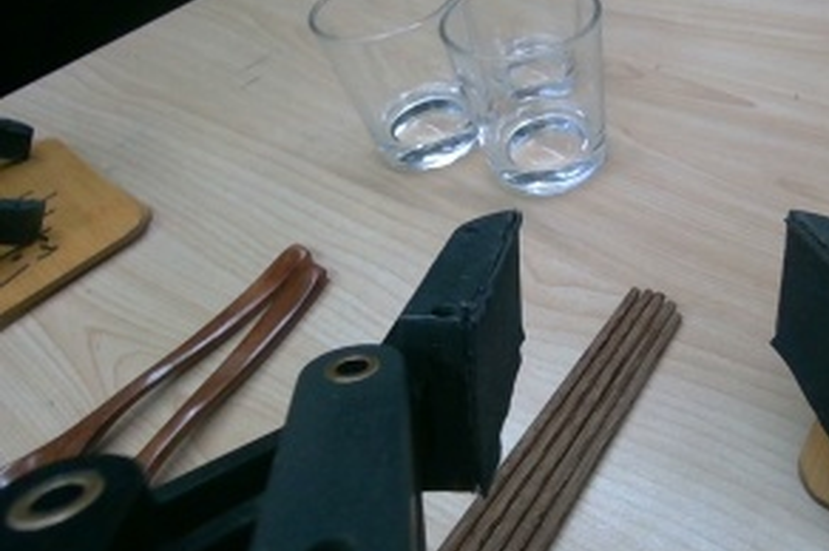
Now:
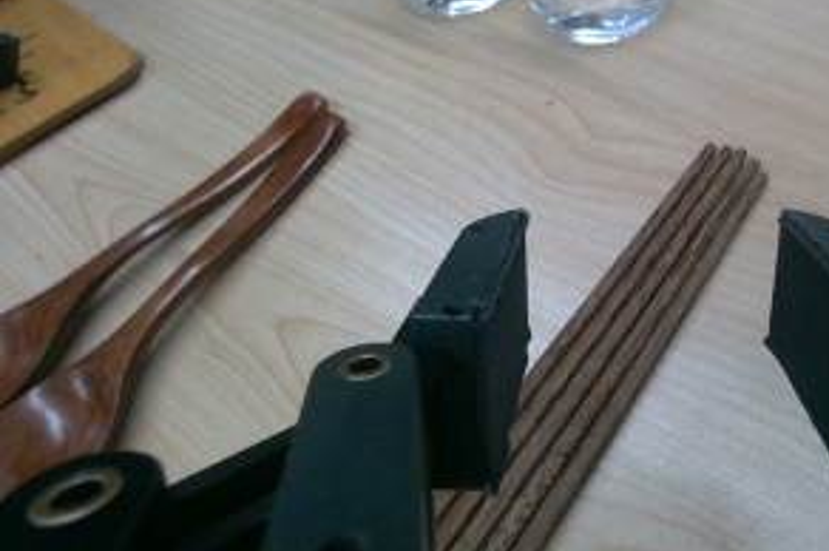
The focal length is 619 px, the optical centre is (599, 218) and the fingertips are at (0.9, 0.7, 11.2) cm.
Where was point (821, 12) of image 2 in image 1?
[734, 163]
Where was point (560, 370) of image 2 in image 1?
[501, 498]
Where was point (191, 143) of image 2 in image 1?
[191, 292]
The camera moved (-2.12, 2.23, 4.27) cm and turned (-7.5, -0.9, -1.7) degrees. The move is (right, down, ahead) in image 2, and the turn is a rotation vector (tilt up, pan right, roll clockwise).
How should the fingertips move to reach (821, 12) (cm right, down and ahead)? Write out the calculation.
Match in image 1: (734, 163)
Lens distortion: small
Without the rotation = (734, 163) rotated by (7.5, 0.9, 1.7) degrees = (750, 84)
Shift in y = 84 - 12 = 72 px
Pixels from centre = 84 - 218 = -134 px
Depth = (focal length * move down - pixels from centre * move ahead) / shift = (619 * 2.23 - (-134) * 4.27) / 72 = (1380.37 - (-572.18)) / 72 = 1952.55 / 72 = 27.1 cm
Right of the camera = (x - centre x) * depth / focal length = (821 - 599) * 27.1 / 619 = 9.7 cm
Down from the camera = (y - centre y) * depth / focal length = (12 - 218) * 27.1 / 619 = -9.0 cm
From the fingertips = (right, down, depth) - fingertips = (9.7, -9.0, 27.1) - (0.9, 0.7, 11.2) = (8.8, -9.7, 15.9) cm
If I closed now, would that point be between the fingertips? no
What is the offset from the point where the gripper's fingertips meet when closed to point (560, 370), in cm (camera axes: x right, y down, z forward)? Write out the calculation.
Match in image 1: (501, 498)
Lens distortion: small
Without the rotation = (501, 498) rotated by (7.5, 0.9, 1.7) degrees = (509, 402)
Shift in x = 509 - 560 = -51 px
Pixels from centre = 509 - 599 = -90 px
Depth = (focal length * move right - pixels from centre * move ahead) / shift = (619 * (-2.12) - (-90) * 4.27) / (-51) = (-1312.28 - (-384.3)) / (-51) = -927.98 / (-51) = 18.2 cm
Right of the camera = (x - centre x) * depth / focal length = (560 - 599) * 18.2 / 619 = -1.1 cm
Down from the camera = (y - centre y) * depth / focal length = (370 - 218) * 18.2 / 619 = 4.5 cm
From the fingertips = (right, down, depth) - fingertips = (-1.1, 4.5, 18.2) - (0.9, 0.7, 11.2) = (-2.0, 3.8, 7.0) cm
If I closed now, would that point be between the fingertips? no
